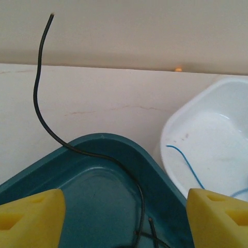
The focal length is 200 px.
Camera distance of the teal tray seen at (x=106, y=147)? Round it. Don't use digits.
nineteen centimetres

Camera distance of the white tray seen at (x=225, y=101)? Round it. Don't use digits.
twenty-six centimetres

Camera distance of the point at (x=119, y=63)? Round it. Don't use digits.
twenty-nine centimetres

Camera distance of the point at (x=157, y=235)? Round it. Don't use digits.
twenty-one centimetres

